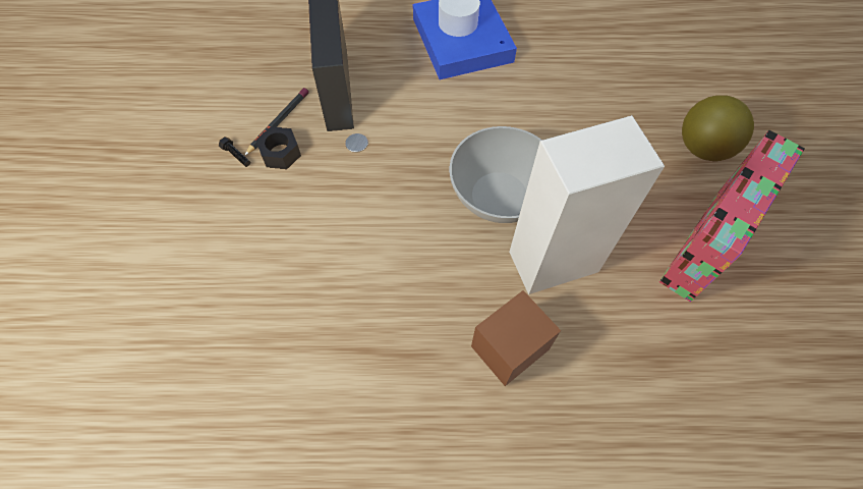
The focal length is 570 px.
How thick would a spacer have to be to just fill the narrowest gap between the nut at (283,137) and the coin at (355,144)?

48mm

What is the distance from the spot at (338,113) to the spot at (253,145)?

96mm

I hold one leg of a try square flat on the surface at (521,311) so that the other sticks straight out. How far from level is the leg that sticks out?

90°

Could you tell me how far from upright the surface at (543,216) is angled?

0°

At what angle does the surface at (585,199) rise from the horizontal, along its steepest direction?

90°

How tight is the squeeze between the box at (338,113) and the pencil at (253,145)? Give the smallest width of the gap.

17mm

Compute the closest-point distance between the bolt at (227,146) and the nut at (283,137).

13mm

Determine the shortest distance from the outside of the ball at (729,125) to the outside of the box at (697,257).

22mm

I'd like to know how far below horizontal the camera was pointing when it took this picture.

62°

